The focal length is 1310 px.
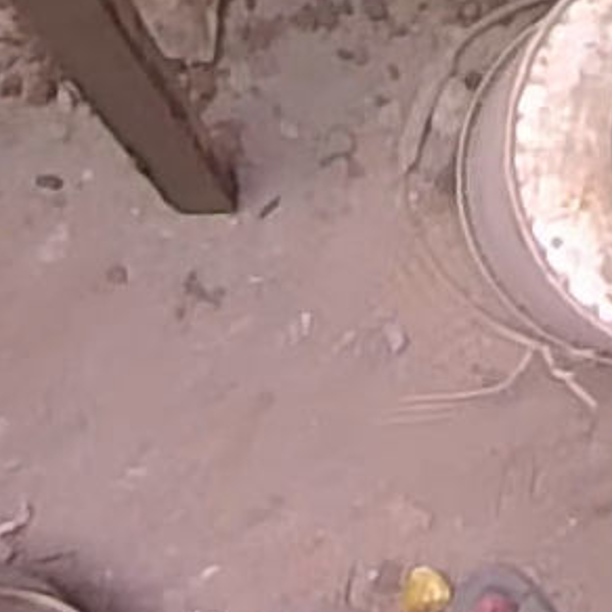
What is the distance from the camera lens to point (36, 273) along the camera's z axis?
1179mm

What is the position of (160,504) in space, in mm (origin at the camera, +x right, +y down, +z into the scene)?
(-124, 169, 1162)

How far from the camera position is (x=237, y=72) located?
1142mm

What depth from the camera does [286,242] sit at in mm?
1153

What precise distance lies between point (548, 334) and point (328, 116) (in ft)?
0.88

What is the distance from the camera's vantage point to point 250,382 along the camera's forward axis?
3.784ft

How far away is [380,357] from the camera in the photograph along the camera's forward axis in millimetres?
1131

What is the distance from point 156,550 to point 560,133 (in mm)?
567

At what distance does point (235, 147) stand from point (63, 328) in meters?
0.22

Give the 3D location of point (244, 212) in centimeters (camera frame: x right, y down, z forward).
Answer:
(-5.3, -8.2, 115.2)

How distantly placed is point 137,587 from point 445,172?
0.44m

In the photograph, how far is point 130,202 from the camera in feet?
3.84

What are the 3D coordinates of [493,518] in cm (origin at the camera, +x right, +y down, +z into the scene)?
(16.2, 18.2, 113.8)

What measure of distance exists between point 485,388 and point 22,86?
18.90 inches

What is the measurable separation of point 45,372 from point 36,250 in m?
0.11

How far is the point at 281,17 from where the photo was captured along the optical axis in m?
1.14

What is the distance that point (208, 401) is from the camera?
1.16 metres

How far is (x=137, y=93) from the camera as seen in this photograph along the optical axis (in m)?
0.88
